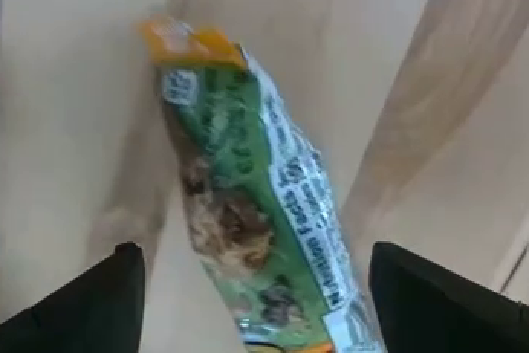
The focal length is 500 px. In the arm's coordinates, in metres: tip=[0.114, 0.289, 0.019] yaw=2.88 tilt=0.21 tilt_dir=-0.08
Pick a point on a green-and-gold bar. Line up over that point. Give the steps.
Green-and-gold bar: pixel (271, 257)
Going straight down, the gripper lands at: (273, 255)
Error right in the image ≈ -0.001 m
Error up in the image ≈ 0.000 m
Image right, in the arm's axes = (cos(yaw), sin(yaw)) = (cos(2.88), sin(2.88)) = (-0.966, 0.259)
Image up, in the arm's axes = (-sin(yaw), cos(yaw)) = (-0.259, -0.966)
Move = error right × image right + error up × image up = -0.001 × (-0.966, 0.259) + 0.000 × (-0.259, -0.966) = (0.001, 0.000) m
Goal = tip + move = (0.114, 0.289) + (0.001, 0.000) = (0.115, 0.289) m
Distance to move = √(0.001² + 0.000²) = 0.001 m
Lined up before the move (within 0.02 m)? 0.001 < 0.02, so yes
